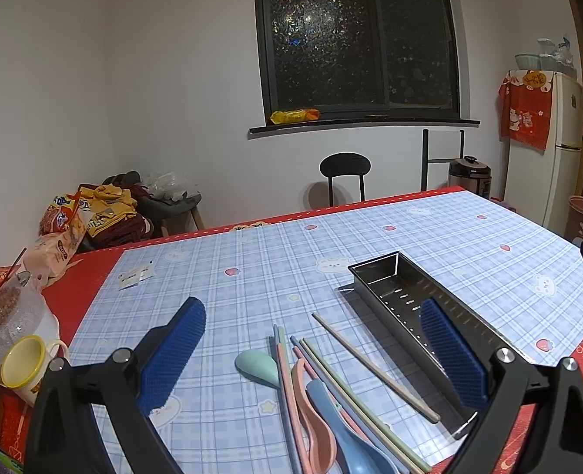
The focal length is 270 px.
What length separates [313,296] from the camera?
411 millimetres

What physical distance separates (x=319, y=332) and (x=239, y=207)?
3.781 feet

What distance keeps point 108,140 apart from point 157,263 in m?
0.992

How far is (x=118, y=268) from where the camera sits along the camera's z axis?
54.4 cm

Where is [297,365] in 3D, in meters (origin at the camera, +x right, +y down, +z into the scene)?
(0.004, 0.144, 0.276)

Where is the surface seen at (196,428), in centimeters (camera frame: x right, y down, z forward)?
(-10.7, 20.6, 22.2)

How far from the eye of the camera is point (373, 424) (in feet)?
0.680

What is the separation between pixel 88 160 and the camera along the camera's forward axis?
35.11 inches

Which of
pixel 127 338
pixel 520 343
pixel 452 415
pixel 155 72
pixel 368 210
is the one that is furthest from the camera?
pixel 155 72

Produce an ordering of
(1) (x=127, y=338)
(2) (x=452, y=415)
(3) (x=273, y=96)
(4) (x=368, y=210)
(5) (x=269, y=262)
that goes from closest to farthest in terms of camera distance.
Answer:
(2) (x=452, y=415) < (1) (x=127, y=338) < (5) (x=269, y=262) < (4) (x=368, y=210) < (3) (x=273, y=96)

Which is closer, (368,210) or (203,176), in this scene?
(368,210)

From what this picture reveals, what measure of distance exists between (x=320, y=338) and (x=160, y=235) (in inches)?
39.00

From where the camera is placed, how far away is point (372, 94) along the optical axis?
140.5cm

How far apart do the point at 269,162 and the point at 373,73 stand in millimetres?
845

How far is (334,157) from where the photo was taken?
124.0 cm

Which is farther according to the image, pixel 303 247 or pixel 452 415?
pixel 303 247

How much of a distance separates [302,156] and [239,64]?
0.596 m

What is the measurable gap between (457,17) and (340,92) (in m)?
1.161

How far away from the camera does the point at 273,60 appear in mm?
1215

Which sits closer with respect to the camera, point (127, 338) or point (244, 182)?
point (127, 338)

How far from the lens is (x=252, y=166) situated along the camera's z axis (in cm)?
134.0

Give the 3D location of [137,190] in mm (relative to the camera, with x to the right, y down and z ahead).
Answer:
(-662, -189, 997)

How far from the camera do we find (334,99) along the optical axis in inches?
54.32
